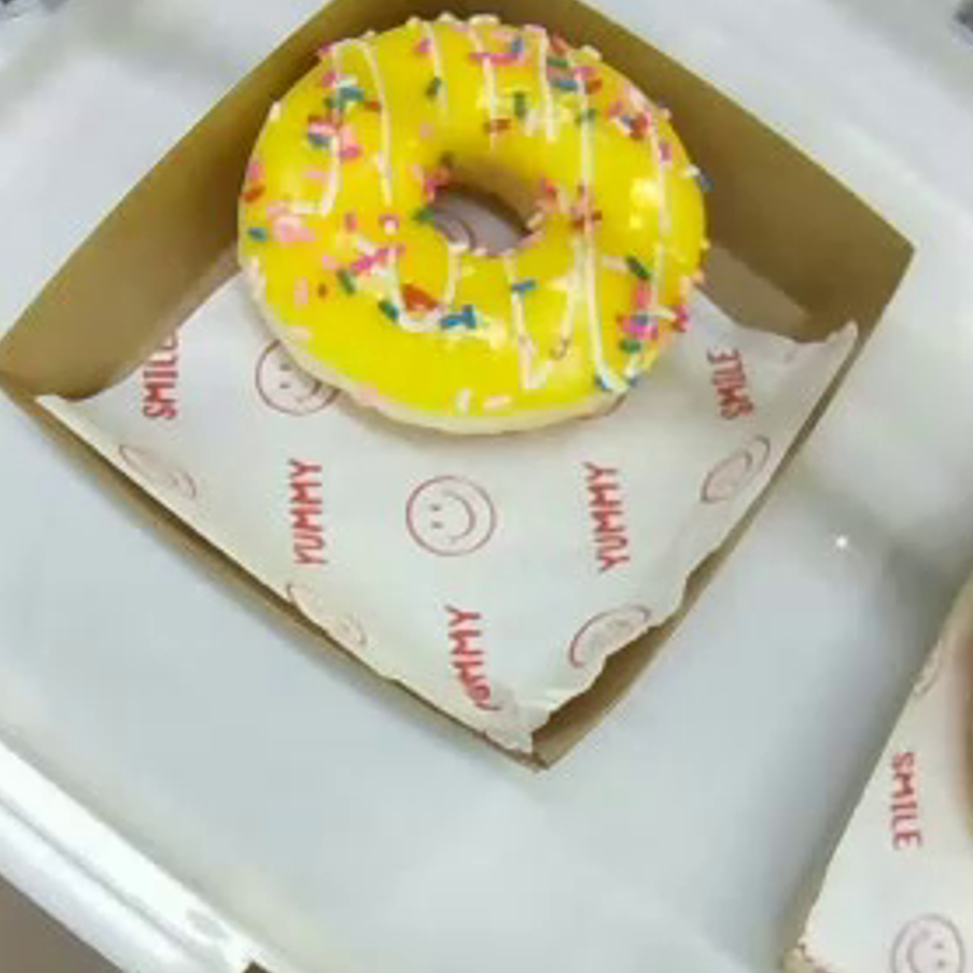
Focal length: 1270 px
Tell me the width of the yellow donut in the real world.
=> about 0.092 m
What distance is the yellow donut from the camera at?
=> about 0.231 m
